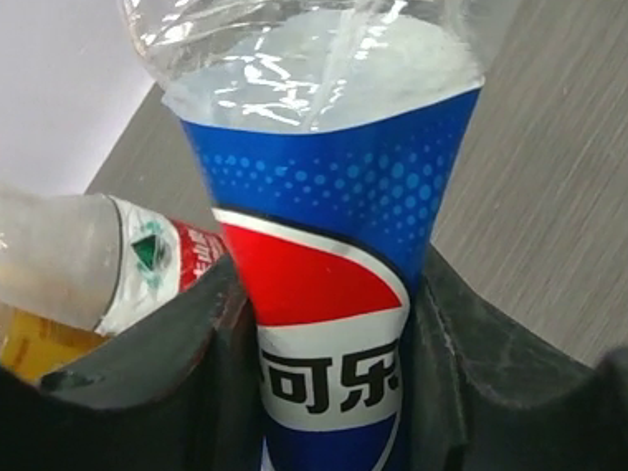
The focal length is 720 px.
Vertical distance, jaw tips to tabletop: 8.7in
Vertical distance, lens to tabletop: 13.0in
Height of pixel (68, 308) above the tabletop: 5.5in
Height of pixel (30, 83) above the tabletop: 3.4in
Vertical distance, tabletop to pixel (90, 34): 2.5in
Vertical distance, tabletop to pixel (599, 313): 0.0in
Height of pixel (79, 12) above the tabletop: 3.3in
